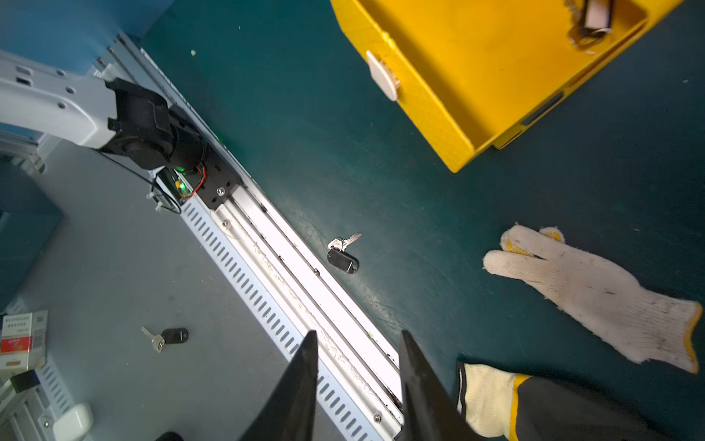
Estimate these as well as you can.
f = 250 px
1. Looking at this photo, what's the depth of the spot at pixel (590,236) in cm?
32.4 cm
2. For my depth test, please say which of the spot at pixel (613,257) and the spot at pixel (186,343) is the farther object.
the spot at pixel (186,343)
3. How far does the camera sit from the spot at pixel (142,142) in cm?
31.0 cm
